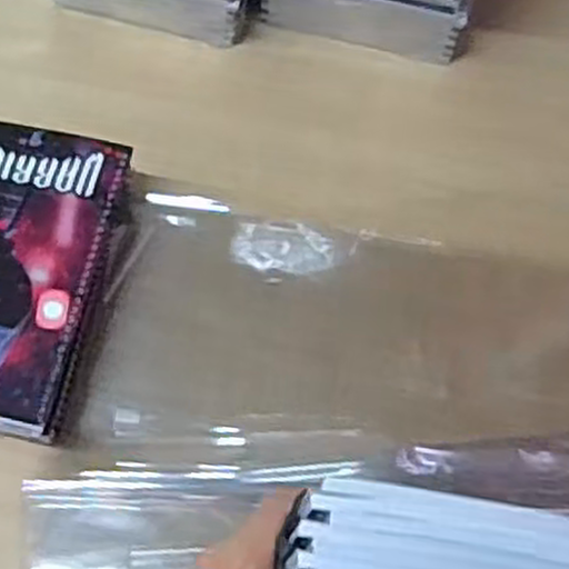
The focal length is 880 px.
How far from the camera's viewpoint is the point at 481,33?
2.497ft

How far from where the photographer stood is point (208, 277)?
0.65m

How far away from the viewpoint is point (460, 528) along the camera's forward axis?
39.6 centimetres

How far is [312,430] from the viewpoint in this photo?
2.093 ft

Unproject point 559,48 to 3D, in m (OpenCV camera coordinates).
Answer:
(0.229, -0.201, 0.764)

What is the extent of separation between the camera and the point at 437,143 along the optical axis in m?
0.74

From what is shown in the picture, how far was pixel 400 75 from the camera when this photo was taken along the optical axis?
29.41 inches

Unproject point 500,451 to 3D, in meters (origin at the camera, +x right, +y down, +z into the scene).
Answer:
(0.144, 0.112, 0.638)

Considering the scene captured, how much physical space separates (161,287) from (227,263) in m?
0.05

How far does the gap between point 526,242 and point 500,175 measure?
61 millimetres

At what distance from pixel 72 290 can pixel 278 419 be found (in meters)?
0.17

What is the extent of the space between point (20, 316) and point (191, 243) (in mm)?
145

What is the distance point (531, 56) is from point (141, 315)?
0.40m

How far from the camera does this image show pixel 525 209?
0.72m

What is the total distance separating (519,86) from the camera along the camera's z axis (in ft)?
2.47

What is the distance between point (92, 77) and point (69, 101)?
30 mm

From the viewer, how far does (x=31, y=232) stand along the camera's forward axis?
58.5 cm

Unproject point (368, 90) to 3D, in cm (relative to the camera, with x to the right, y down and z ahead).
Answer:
(6.9, -16.3, 74.2)
